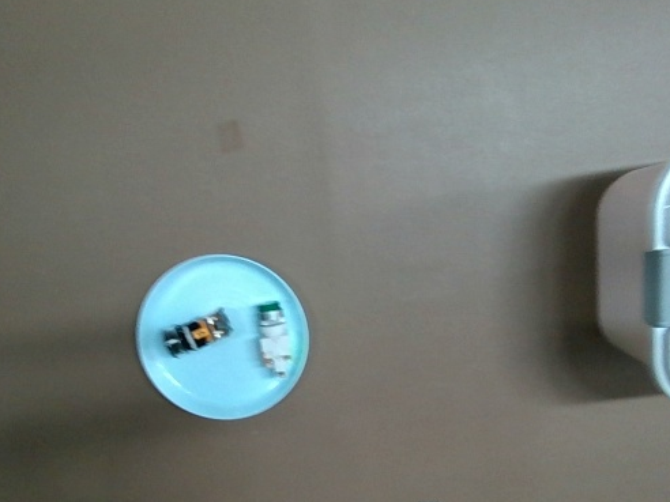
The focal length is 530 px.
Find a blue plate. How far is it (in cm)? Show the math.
Pixel: (221, 382)
Edge pixels: (161, 276), (283, 397)
Size in pixels = √((283 - 161)² + (397 - 276)²) = 172 px
Real size ≈ 18.9 cm
Depth = focal length × real size / size in pixels = 530 × 18.9 / 172 = 58.2 cm
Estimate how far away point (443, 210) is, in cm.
56.7
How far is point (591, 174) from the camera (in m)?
0.56
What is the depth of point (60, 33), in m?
0.53
